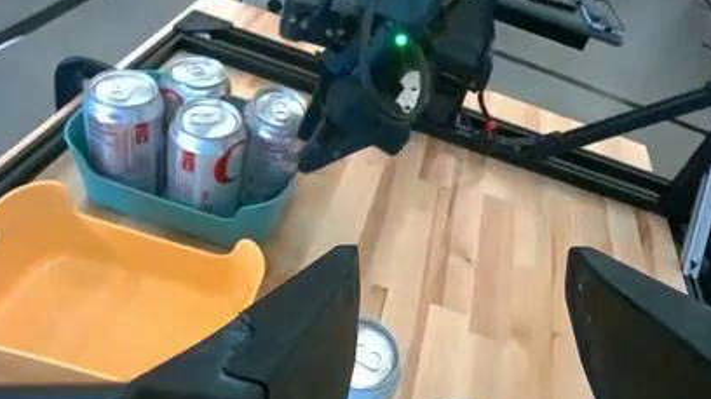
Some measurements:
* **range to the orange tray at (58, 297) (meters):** 0.459
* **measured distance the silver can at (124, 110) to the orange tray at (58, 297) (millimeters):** 162
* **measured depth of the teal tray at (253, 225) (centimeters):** 51.8
